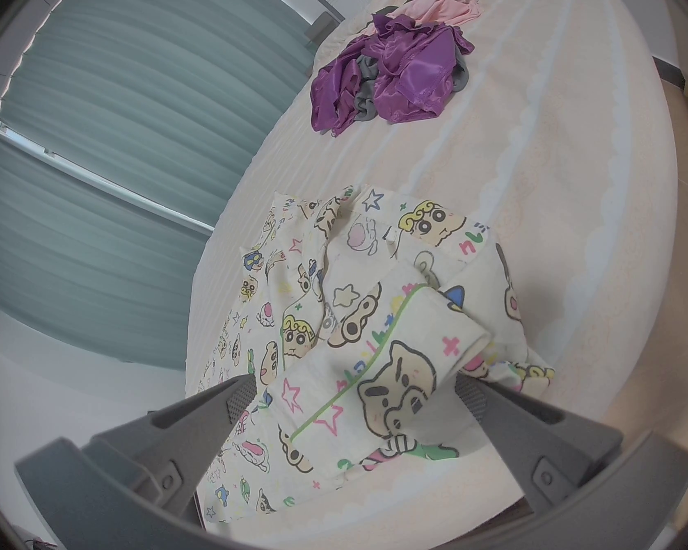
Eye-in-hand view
Query: Is the distance from the camera to the point at column 343, row 464 greater than the distance to the point at column 233, row 145?
Result: no
Query: I want to know how far the point at column 373, row 264 is from the camera. I need it in inches.
Result: 6.7
Query: The point at column 376, row 330 vs the point at column 341, row 89, which is nearer the lens?
Result: point at column 376, row 330
Query: what's the real distance the point at column 343, row 464 to the point at column 454, row 240
I need it in inches.
Result: 5.9
Query: From where this photo was taken, how far away is the point at column 454, row 240, in inches?
Result: 5.0
Query: What's the distance to the point at column 317, row 309 from the camera position, in inches?
Result: 8.0
